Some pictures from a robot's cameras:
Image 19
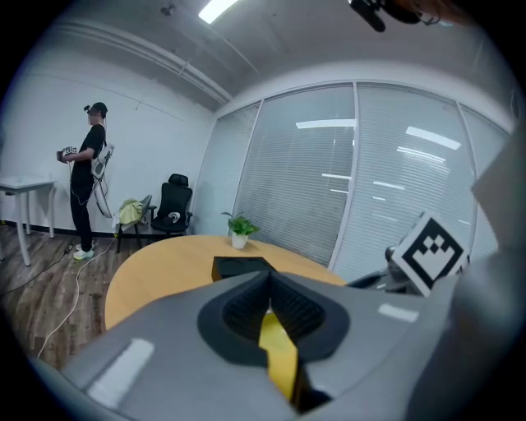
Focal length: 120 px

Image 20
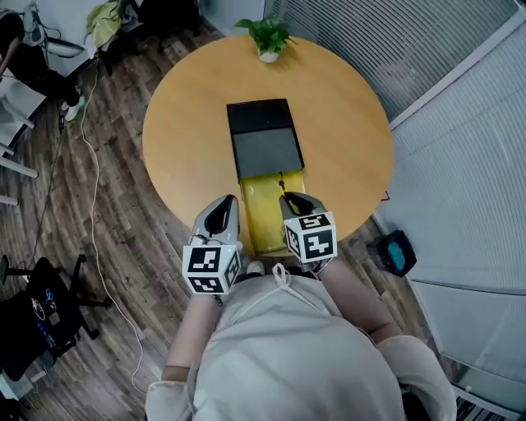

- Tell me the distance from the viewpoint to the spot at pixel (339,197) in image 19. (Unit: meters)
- Looks like 0.786 metres.
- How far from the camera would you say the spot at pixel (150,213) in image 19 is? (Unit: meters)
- About 1.447 metres.
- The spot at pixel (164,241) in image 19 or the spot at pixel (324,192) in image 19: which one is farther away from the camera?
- The spot at pixel (324,192) in image 19.
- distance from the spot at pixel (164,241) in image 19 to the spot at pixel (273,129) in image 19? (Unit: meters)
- Straight line: 1.333 metres.
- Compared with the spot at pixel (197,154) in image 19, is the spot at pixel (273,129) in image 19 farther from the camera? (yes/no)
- no
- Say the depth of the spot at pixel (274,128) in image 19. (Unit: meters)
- Somewhere near 1.155 metres.
